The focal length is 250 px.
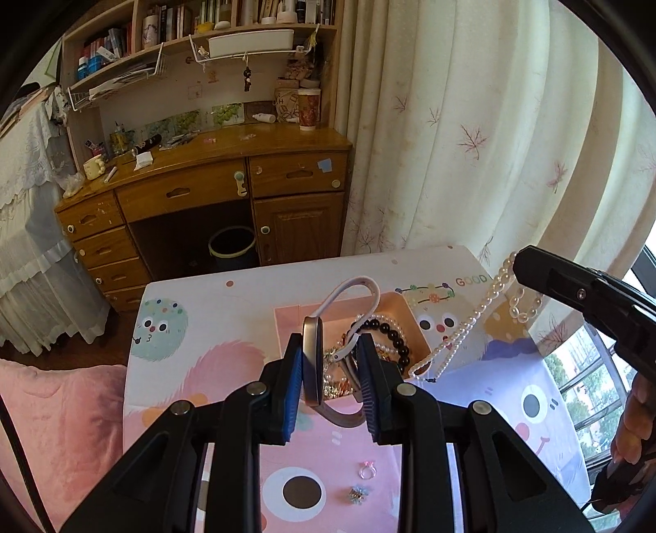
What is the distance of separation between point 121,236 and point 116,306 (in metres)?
0.438

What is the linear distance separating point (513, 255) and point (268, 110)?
126.7 centimetres

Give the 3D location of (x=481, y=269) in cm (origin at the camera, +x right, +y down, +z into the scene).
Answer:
(32.4, -1.8, 45.8)

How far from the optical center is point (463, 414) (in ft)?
0.219

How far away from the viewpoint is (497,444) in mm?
50

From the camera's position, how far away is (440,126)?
1.154ft

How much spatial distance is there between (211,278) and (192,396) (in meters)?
0.206

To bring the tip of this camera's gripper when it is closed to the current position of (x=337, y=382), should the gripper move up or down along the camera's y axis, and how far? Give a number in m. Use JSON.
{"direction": "down", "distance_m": 0.092}

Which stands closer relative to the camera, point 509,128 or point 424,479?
point 424,479

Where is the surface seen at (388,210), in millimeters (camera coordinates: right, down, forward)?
(160, -176, 625)

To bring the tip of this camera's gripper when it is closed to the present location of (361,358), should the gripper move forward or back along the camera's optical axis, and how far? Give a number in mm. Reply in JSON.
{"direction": "back", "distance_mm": 26}

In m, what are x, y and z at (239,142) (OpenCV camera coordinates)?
(-0.298, -0.464, 0.740)

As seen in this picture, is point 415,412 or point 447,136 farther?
point 447,136

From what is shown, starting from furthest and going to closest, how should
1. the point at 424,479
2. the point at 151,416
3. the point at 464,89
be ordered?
the point at 464,89, the point at 151,416, the point at 424,479

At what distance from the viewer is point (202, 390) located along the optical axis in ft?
0.890

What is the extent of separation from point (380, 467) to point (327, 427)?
0.262ft

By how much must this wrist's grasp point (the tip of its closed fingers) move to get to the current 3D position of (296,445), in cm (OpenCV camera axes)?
(-3.3, 15.4, 10.7)

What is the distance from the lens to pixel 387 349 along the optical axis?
0.321 m

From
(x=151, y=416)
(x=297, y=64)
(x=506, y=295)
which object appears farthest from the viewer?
(x=297, y=64)

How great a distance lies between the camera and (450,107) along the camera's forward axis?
0.314 metres

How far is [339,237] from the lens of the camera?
1020 millimetres

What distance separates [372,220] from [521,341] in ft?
1.826

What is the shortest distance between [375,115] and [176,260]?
3.807ft

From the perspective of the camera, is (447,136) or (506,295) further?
(506,295)

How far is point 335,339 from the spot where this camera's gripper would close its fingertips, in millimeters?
214

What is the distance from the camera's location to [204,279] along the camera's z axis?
1.314 ft

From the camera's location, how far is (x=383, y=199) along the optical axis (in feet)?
2.202
